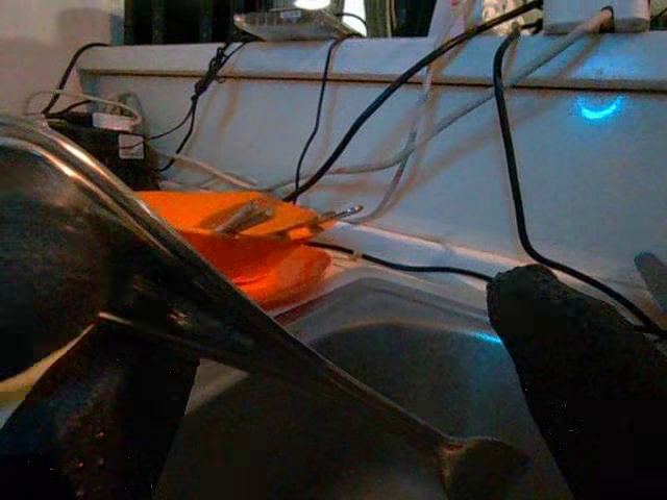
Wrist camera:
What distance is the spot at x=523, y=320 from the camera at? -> 84 mm.
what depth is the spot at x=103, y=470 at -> 61 mm.
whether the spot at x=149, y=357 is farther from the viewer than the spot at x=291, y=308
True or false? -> False.
